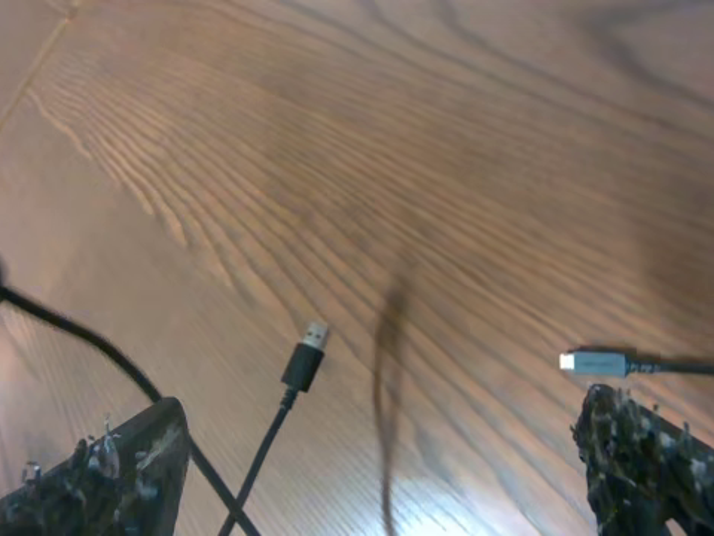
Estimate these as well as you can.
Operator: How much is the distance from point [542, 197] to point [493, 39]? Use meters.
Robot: Close to 0.115 meters.
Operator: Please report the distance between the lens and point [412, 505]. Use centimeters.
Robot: About 23.5 centimeters from the camera.
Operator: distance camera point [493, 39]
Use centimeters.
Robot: It's about 29.5 centimeters away.
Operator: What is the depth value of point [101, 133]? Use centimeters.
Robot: 52.8 centimeters from the camera.
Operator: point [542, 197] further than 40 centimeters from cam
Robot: No.
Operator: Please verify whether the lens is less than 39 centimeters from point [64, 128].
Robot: No.
